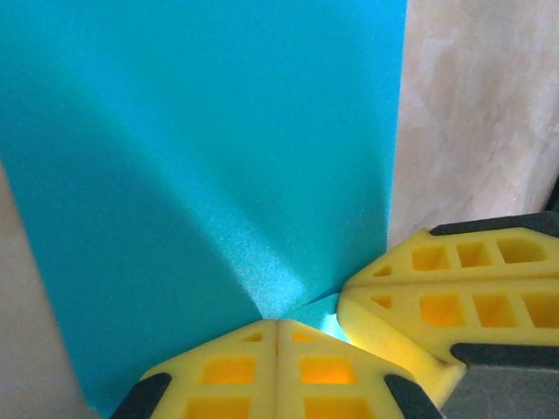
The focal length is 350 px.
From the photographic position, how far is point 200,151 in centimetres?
6.8

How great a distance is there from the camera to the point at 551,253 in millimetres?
92

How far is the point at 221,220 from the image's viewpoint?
0.075 metres

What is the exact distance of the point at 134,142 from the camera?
0.059 meters

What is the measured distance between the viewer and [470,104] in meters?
0.141

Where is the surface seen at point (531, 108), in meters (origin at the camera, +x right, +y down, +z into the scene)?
(0.147, -0.059, 0.194)

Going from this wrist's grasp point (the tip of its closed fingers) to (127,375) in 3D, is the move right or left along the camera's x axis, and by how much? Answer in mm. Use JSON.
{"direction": "left", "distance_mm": 30}

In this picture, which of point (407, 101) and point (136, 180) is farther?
point (407, 101)

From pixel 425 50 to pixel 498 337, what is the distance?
8.7 centimetres

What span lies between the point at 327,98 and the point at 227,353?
0.212ft

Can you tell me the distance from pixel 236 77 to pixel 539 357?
86mm

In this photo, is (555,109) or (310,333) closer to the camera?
(310,333)

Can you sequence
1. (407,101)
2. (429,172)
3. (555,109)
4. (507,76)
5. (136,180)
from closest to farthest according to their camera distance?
(136,180) < (407,101) < (429,172) < (507,76) < (555,109)

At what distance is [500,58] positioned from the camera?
149 mm

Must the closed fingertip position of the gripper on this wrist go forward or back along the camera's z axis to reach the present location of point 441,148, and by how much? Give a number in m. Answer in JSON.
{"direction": "forward", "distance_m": 0.040}

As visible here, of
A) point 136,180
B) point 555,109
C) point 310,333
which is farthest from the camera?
point 555,109

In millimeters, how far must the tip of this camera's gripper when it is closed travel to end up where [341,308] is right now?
25

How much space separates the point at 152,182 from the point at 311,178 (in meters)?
0.042

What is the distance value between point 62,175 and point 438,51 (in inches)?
4.66

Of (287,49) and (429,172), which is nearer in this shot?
(287,49)

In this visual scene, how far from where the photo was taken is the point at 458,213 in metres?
0.161

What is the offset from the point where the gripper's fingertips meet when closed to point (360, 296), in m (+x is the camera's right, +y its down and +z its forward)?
(0.025, -0.009, 0.008)

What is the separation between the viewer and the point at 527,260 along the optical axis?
98 mm

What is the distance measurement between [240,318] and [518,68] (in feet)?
0.587

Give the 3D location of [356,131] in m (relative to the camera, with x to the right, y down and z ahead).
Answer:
(0.023, -0.023, 0.097)

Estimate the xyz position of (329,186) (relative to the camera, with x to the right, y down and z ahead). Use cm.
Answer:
(1.5, -0.7, 9.5)

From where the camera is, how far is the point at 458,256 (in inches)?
4.05
